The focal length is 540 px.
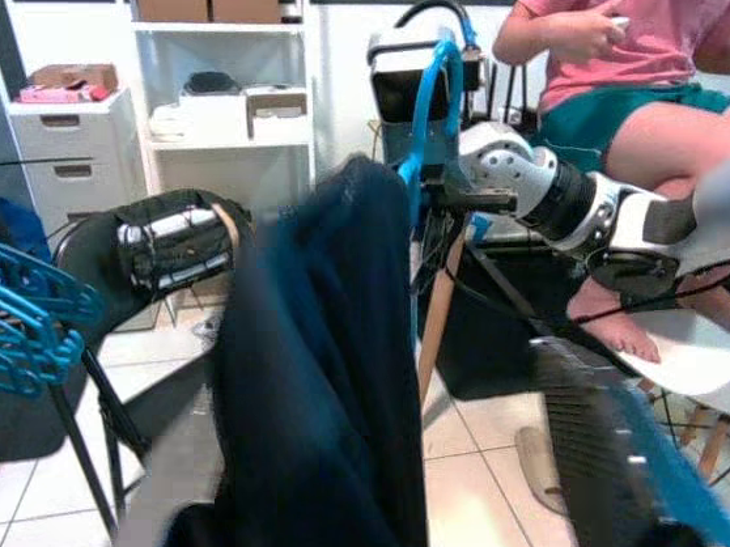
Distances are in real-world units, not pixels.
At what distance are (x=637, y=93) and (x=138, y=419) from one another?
1104 mm

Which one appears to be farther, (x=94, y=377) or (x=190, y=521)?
(x=94, y=377)

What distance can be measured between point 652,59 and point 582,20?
18.9 centimetres

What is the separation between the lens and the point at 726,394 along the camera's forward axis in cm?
85.2

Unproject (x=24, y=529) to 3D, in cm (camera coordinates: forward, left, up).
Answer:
(112.4, 73.6, -55.3)

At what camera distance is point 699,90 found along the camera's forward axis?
1040 millimetres

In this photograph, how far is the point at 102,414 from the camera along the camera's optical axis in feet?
2.890

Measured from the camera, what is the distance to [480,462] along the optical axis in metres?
1.318

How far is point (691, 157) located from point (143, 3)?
1.453 m

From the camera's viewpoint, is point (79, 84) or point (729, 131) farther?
point (79, 84)

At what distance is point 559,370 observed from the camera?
98 mm

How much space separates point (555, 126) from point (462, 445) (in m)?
0.817

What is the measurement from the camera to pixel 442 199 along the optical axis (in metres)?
0.340

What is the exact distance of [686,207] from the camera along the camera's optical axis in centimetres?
37.4

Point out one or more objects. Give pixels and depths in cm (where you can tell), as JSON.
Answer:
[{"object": "person", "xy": [636, 54], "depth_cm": 105.3}, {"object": "shirt", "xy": [323, 394]}]

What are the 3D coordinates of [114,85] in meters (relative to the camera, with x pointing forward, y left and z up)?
(1.710, 0.802, 0.601)

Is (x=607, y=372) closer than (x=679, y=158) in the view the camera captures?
Yes

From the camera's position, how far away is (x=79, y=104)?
1.547 m
